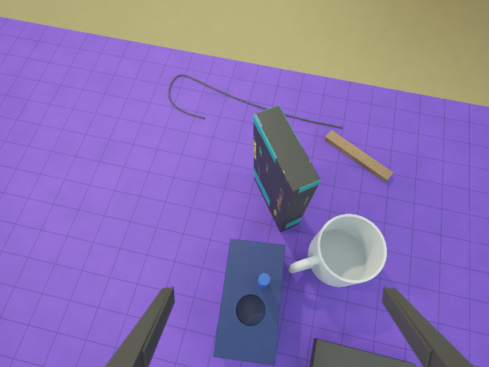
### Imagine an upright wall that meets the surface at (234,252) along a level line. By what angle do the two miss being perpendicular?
0 deg

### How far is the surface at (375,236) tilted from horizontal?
89 deg

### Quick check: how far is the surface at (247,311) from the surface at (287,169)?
18.7 cm

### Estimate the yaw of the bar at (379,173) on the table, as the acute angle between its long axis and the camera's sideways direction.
41 deg

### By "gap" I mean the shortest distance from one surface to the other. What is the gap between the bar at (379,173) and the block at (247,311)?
19.1 cm

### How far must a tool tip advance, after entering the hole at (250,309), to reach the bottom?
2.5 cm

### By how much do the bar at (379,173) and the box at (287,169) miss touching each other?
10.4 cm

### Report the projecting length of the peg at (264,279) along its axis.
5.1 cm

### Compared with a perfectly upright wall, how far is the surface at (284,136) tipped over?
90 deg

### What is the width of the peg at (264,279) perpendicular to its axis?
1.2 cm

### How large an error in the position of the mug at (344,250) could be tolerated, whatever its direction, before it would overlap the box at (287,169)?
3.0 cm

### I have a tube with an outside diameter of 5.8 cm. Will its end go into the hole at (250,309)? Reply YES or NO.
NO

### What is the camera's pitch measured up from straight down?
22 deg

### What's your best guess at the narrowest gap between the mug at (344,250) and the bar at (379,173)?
10.0 cm

